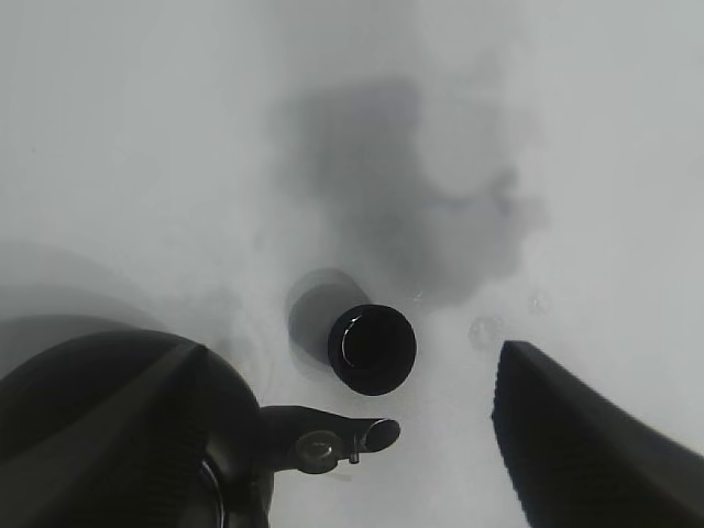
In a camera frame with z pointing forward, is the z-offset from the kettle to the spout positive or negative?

positive

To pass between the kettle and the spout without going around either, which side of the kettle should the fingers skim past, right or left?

right

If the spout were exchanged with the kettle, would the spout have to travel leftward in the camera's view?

yes

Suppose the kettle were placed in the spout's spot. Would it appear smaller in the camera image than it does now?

yes

